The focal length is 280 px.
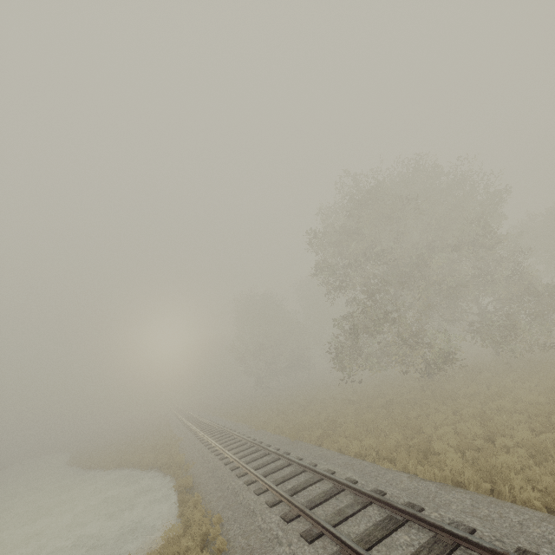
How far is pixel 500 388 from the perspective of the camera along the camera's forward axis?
14.2 m

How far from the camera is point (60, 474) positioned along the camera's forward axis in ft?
92.6

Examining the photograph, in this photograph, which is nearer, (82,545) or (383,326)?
(82,545)

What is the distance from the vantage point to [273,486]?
936 centimetres

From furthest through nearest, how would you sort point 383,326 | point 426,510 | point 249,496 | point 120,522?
point 383,326
point 120,522
point 249,496
point 426,510

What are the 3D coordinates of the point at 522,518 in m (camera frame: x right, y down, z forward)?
(4.99, 4.90, 5.65)

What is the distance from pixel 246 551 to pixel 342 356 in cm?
1477

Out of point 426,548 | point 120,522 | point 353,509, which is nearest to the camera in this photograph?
point 426,548

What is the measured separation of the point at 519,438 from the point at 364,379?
22776 mm

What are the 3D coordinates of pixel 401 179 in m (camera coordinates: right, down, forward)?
(9.54, -7.60, 21.42)

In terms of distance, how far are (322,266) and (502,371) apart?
43.0ft

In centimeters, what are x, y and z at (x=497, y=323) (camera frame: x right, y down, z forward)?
(1469, 310, 1855)

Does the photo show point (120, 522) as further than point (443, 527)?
Yes

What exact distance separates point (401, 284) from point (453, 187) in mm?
9646

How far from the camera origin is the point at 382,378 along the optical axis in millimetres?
27328

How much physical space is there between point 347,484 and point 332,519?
137cm

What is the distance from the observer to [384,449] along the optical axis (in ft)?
35.2

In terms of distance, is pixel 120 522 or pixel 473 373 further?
pixel 473 373

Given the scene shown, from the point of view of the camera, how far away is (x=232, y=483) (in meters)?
11.3

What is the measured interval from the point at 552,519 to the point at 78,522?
19895 mm

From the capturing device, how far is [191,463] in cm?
1644

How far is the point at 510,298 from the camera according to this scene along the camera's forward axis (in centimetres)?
1862
